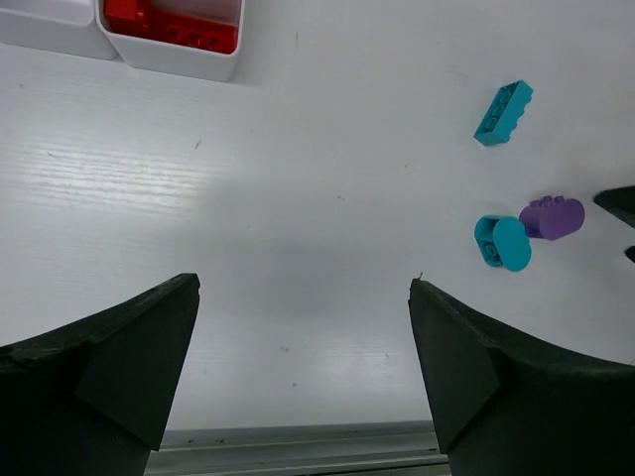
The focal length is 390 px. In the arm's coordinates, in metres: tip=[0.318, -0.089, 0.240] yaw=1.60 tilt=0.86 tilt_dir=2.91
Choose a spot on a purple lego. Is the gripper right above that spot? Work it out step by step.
Purple lego: at (550, 218)
Where the gripper would land: (244, 244)
Error right in the image: about 0.324 m
Error up in the image: about 0.025 m
Image right, in the arm's axes = (cos(yaw), sin(yaw)) = (cos(1.60), sin(1.60)) = (-0.029, 1.000)
Image up, in the arm's axes = (-sin(yaw), cos(yaw)) = (-1.000, -0.029)
Move = error right * image right + error up * image up = 0.324 * (-0.029, 1.000) + 0.025 * (-1.000, -0.029) = (-0.034, 0.323) m
New position = tip + move = (0.318, -0.089) + (-0.034, 0.323) = (0.284, 0.234) m
Distance to move = sqrt((-0.034)^2 + 0.323^2) = 0.325 m
Lined up (within 0.02 m)? 0.325 >= 0.02, so no
